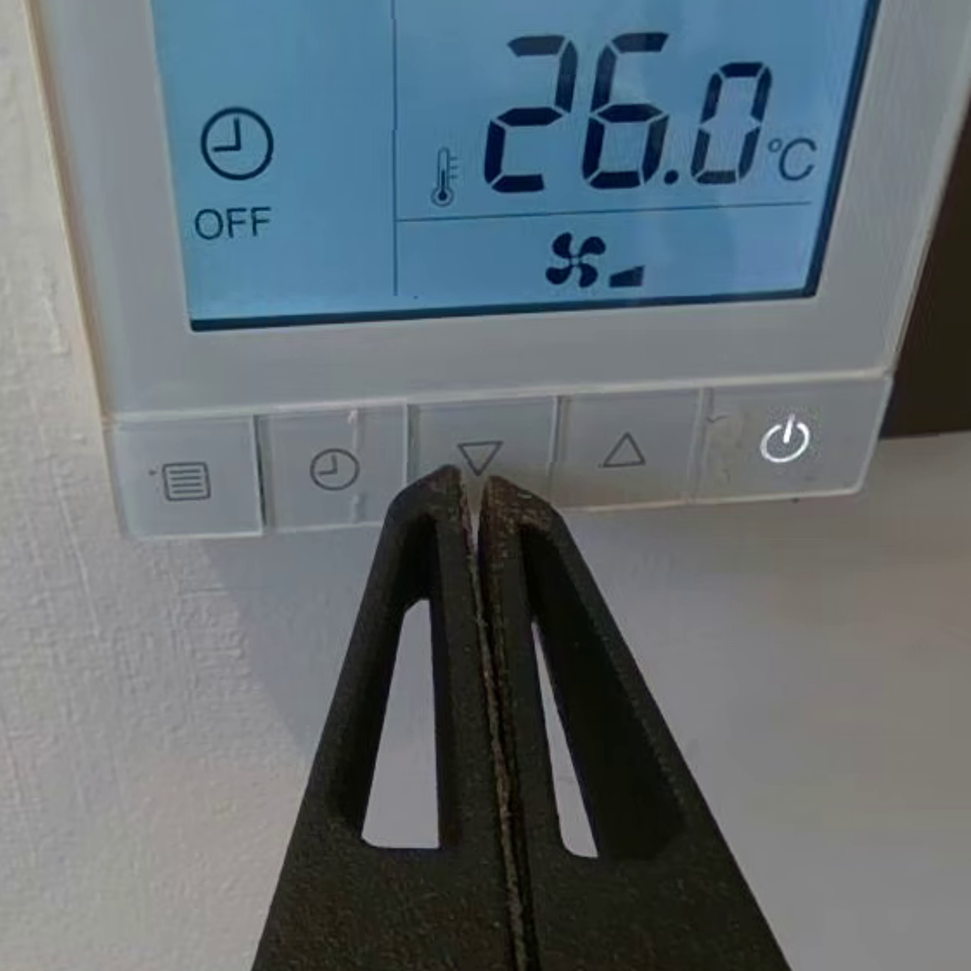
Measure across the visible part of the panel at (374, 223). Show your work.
Real size ≈ 8.2 cm
Endpoints: (70, 223), (933, 223)
Size in pixels = 933 - 70 = 863 px
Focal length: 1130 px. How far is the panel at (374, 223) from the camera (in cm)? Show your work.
Depth = focal length · real size / size in pixels = 1130 · 8.2 / 863 = 10.7 cm
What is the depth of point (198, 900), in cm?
17.9
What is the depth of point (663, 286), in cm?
11.1
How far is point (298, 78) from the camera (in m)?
0.097
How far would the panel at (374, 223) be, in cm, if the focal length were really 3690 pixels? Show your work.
Depth = focal length · real size / size in pixels = 3690 · 8.2 / 863 = 35.1 cm
